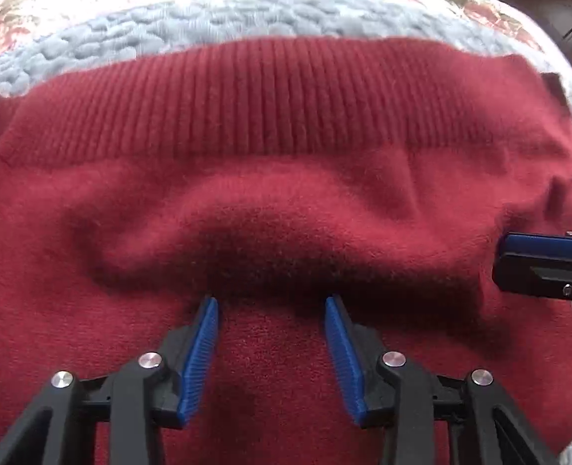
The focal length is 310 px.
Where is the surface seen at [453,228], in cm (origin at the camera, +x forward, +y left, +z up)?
(12.0, -7.3, 0.1)

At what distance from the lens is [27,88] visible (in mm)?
131

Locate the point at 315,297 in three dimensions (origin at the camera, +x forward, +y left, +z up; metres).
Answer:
(0.114, -0.011, -0.025)

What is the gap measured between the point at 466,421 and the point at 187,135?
0.14 meters

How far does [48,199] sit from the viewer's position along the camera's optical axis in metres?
0.11

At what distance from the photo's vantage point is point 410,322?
0.12 m

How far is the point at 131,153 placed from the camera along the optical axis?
0.12 m

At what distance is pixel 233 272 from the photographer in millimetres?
112

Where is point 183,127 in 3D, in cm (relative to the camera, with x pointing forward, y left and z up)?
(12.4, 4.5, 4.6)

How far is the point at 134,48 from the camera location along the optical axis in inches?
5.76

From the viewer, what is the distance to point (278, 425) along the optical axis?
0.330ft

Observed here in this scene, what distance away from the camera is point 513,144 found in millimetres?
149

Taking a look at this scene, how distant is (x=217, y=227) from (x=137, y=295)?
43mm

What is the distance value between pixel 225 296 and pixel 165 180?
5.5 cm

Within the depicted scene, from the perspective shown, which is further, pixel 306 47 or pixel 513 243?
pixel 306 47

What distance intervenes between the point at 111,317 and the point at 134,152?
0.07 metres

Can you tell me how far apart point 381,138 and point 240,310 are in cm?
9.8

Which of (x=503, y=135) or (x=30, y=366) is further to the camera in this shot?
(x=503, y=135)

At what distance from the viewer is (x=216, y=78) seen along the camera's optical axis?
0.419 feet

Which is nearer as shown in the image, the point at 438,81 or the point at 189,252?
the point at 189,252

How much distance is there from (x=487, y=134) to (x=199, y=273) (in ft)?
0.56
